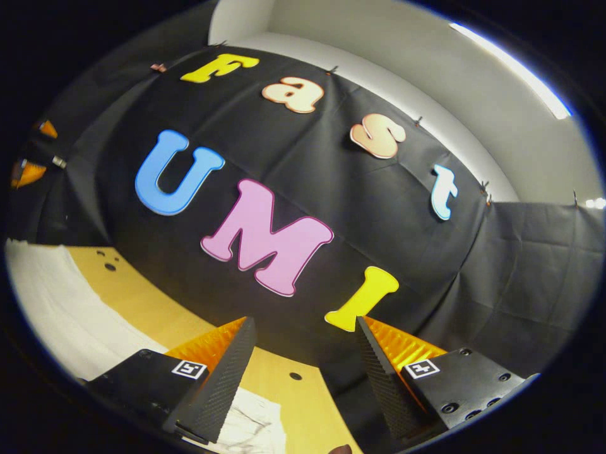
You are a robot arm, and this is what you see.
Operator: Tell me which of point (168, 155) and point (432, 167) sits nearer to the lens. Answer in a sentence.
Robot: The nearer one is point (168, 155).
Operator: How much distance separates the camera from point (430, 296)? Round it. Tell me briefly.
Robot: Around 68cm.
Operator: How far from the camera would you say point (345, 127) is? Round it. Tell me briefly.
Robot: Roughly 63cm.
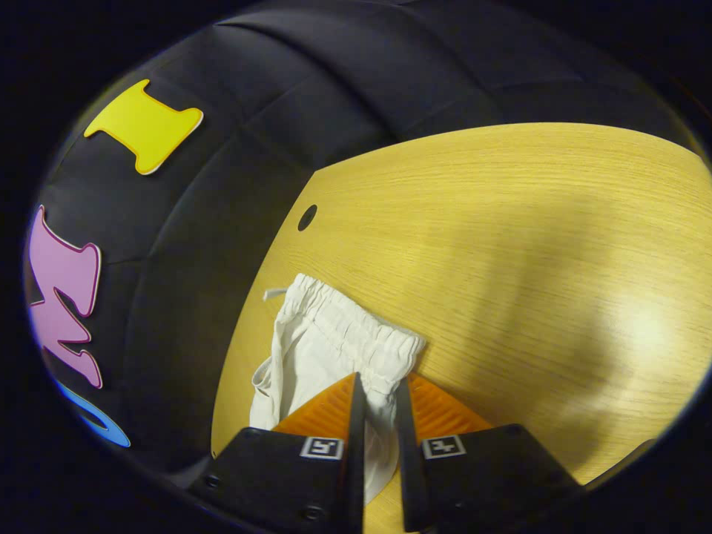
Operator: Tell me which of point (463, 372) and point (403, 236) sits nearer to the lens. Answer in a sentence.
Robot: The nearer one is point (463, 372).
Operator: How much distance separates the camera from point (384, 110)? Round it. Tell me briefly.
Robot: Around 36cm.
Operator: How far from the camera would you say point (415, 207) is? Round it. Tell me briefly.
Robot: Roughly 19cm.
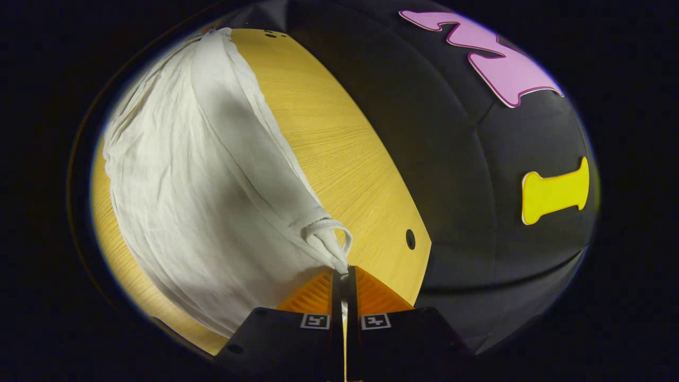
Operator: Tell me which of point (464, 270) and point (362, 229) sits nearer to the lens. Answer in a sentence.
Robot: The nearer one is point (362, 229).
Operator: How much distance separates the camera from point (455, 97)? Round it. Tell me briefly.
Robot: Around 22cm.
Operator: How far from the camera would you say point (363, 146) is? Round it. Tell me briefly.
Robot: Roughly 33cm.
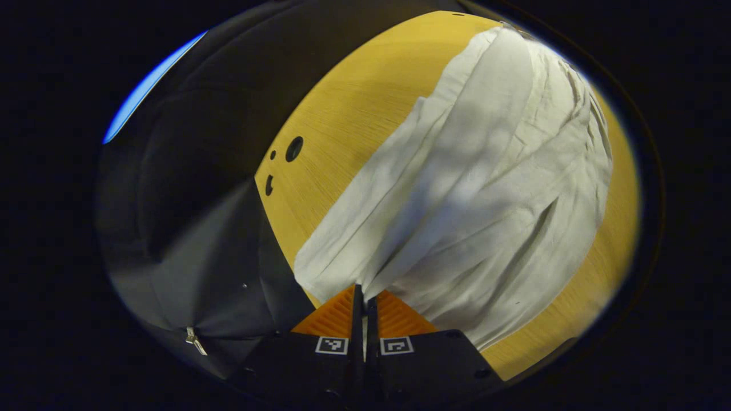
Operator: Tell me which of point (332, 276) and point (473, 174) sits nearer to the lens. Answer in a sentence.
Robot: The nearer one is point (473, 174).
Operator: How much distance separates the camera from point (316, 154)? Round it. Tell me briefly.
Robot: Around 27cm.
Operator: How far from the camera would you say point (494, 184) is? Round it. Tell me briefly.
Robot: Roughly 11cm.
